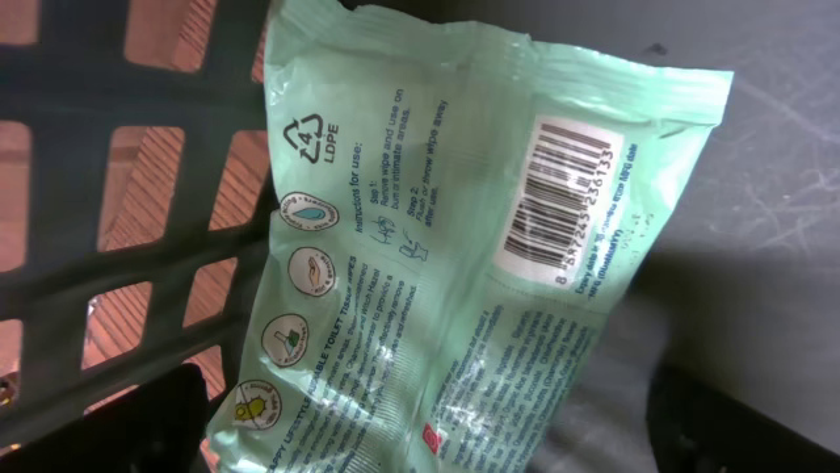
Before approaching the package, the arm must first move 1.5 cm right and 4.9 cm up.
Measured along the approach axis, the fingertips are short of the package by 1.9 cm.
